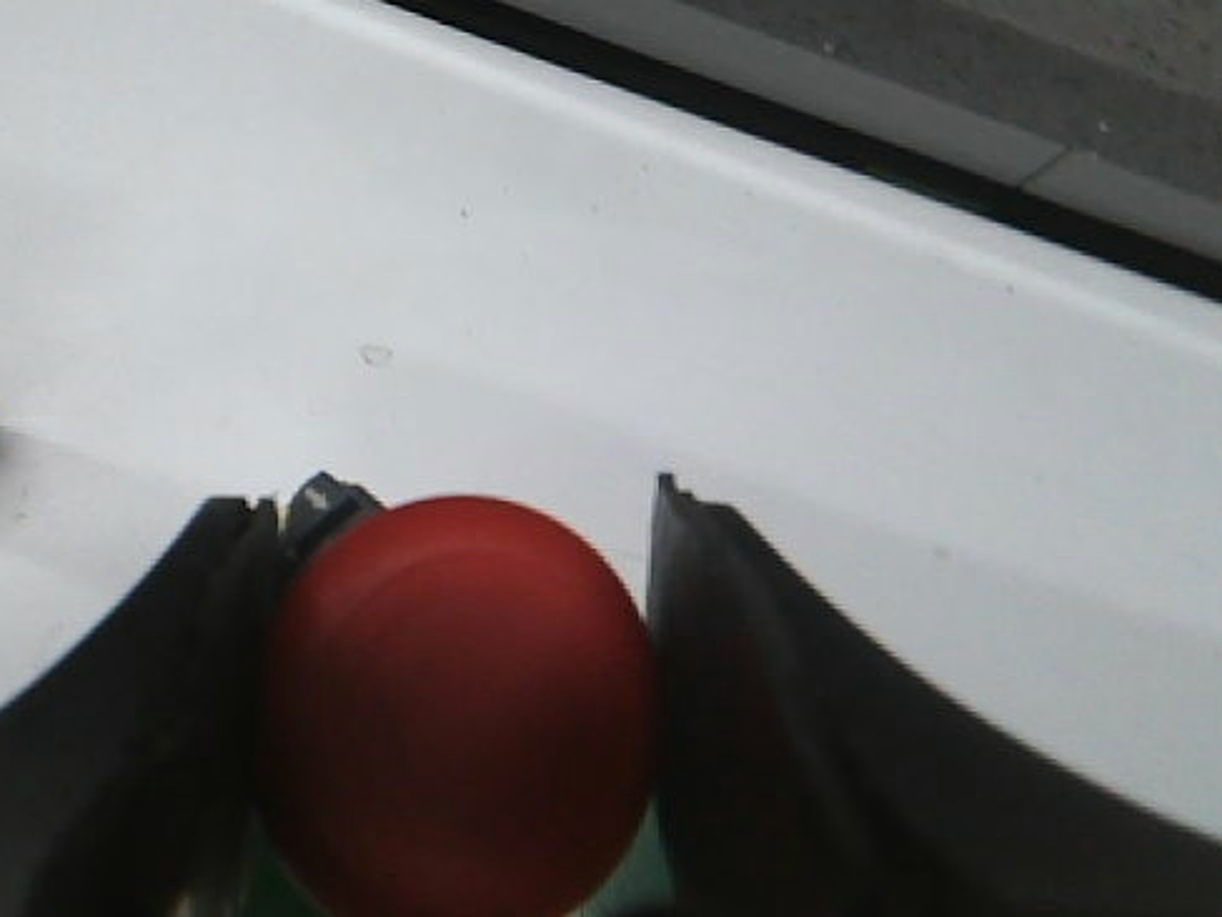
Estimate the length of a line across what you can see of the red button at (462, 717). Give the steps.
Real size ≈ 3.5 cm
Edges: (256, 707), (651, 727)
Apparent size = √((651 − 256)² + (727 − 707)²) = 396 px
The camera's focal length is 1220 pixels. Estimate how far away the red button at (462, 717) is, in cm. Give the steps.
Depth = focal length × real size ÷ apparent size = 1220 × 3.5 ÷ 396 = 10.8 cm
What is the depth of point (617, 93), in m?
0.411
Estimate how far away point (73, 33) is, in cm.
38.8
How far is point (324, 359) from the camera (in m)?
0.364
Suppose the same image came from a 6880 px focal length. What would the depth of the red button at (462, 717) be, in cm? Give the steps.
Depth = focal length × real size ÷ apparent size = 6880 × 3.5 ÷ 396 = 60.8 cm
